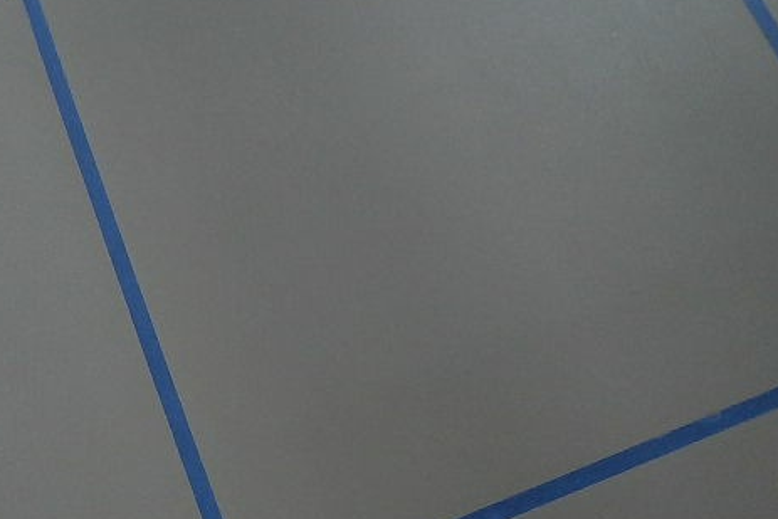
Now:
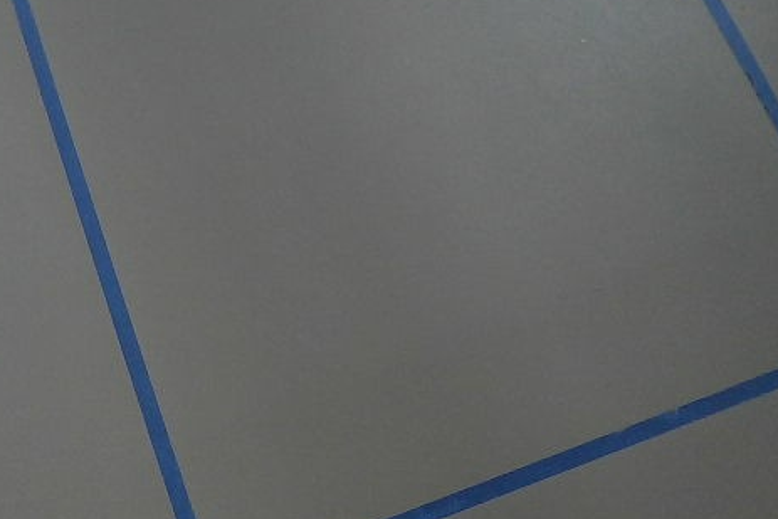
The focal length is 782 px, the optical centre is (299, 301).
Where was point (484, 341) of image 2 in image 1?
[519, 348]
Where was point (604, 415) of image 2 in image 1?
[644, 422]
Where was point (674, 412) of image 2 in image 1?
[717, 417]
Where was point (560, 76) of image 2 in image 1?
[590, 72]
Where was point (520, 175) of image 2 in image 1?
[551, 175]
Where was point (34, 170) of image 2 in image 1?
[53, 183]
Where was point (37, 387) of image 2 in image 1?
[64, 405]
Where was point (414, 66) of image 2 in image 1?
[438, 65]
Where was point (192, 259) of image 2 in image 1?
[217, 270]
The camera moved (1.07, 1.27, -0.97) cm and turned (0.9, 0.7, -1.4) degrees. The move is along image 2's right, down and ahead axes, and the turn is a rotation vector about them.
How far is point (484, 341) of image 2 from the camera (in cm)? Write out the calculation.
Same point in image 1: (519, 348)
Lens distortion: small
Without the rotation = (519, 348) rotated by (-0.9, -0.7, 1.4) degrees = (508, 365)
Parallax in x = 508 - 484 = 24 px
Pixels from centre = 508 - 299 = 209 px
Depth = (focal length * move right - pixels from centre * move ahead) / parallax = (782 * 1.07 - 209 * (-0.97)) / 24 = (836.74 - (-202.73)) / 24 = 1039.47 / 24 = 43.3 cm
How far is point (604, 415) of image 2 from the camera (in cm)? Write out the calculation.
Same point in image 1: (644, 422)
Lens distortion: small
Without the rotation = (644, 422) rotated by (-0.9, -0.7, 1.4) degrees = (630, 442)
Parallax in y = 442 - 415 = 27 px
Pixels from centre = 442 - 301 = 141 px
Depth = (focal length * move down - pixels from centre * move ahead) / parallax = (782 * 1.27 - 141 * (-0.97)) / 27 = (993.14 - (-136.77)) / 27 = 1129.91 / 27 = 41.8 cm
